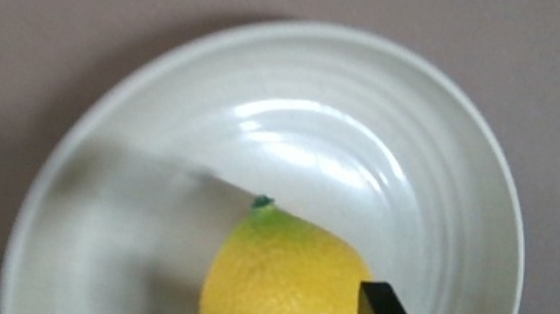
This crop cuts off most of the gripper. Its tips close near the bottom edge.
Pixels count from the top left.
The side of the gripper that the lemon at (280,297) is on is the right.
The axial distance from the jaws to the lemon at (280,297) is 0.015 m.
